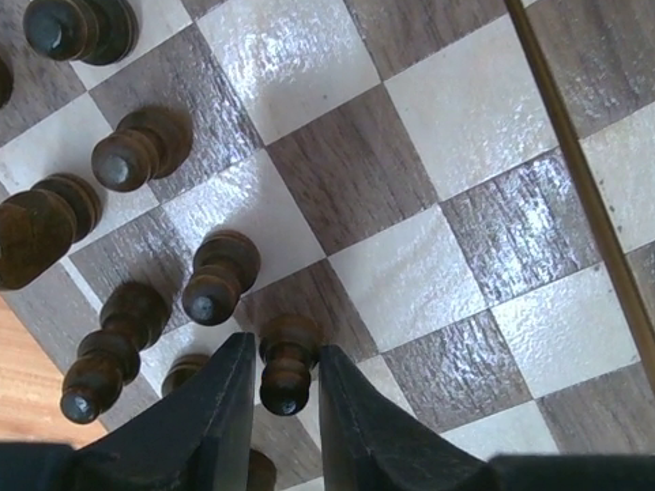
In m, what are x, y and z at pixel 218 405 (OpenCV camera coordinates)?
(-0.018, 0.027, 0.095)

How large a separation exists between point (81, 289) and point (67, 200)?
2.9 centimetres

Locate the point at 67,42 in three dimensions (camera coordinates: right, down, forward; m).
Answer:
(-0.047, -0.037, 0.105)

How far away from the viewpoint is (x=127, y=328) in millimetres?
136

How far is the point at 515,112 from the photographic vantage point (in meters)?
0.132

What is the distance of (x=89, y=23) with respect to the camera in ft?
0.354

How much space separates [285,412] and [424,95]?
0.255 ft

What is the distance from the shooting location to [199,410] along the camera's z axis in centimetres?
9.2

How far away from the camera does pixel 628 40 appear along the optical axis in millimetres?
127

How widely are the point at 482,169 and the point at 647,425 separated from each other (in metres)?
0.086

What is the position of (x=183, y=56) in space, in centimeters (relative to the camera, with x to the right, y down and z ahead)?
(-3.2, -4.1, 13.0)

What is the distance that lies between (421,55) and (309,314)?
6.7cm

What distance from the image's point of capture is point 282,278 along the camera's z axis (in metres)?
0.148

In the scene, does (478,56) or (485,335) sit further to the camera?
(485,335)

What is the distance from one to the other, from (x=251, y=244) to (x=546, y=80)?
0.246 feet

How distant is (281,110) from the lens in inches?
5.24

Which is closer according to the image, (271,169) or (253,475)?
(271,169)

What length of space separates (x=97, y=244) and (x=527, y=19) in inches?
4.39

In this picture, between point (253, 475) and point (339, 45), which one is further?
point (253, 475)

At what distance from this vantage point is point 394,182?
13.8 cm

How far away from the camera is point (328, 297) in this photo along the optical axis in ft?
0.490
